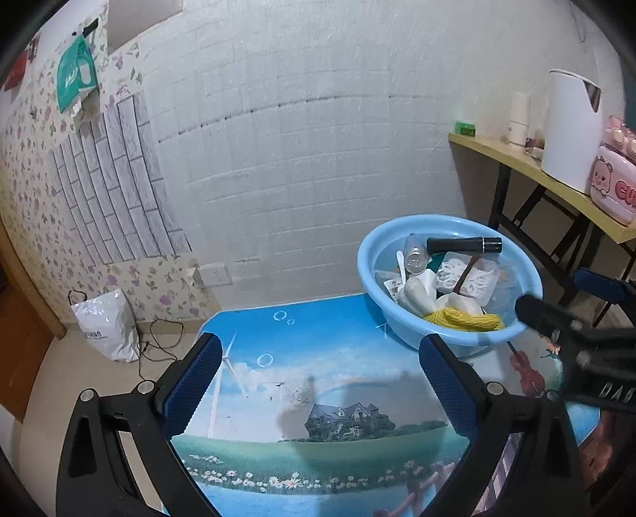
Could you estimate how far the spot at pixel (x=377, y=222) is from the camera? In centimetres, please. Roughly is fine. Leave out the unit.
77
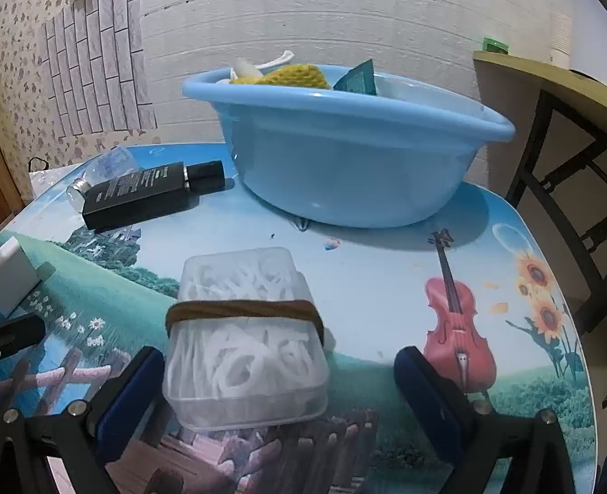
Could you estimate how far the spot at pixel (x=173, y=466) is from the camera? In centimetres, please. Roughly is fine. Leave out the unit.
7
